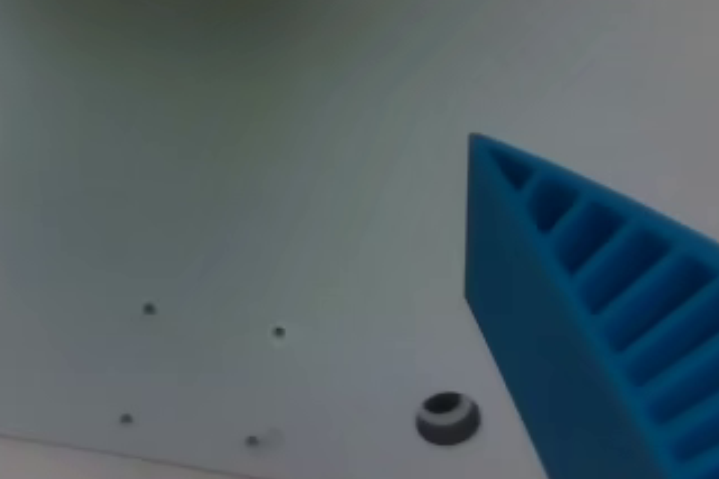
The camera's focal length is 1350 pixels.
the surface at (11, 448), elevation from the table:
0.0 inches
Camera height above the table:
12.6 inches
